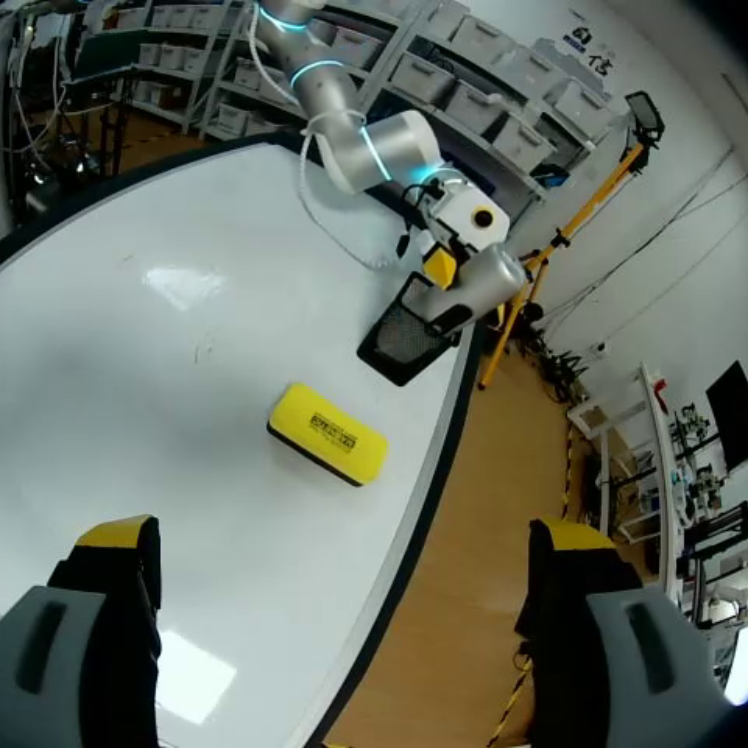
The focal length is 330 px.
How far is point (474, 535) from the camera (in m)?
1.259
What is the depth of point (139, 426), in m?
0.243
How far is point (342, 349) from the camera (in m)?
0.381
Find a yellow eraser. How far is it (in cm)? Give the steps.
Location: (307, 421)
Opposite edges: (279, 403), (378, 468)
Span in the image = √((378 − 279)² + (468 − 403)²) = 118 px
Real span ≈ 11.1 cm
Distance = focal length × real span ÷ span in the image = 330 × 11.1 ÷ 118 = 31.0 cm
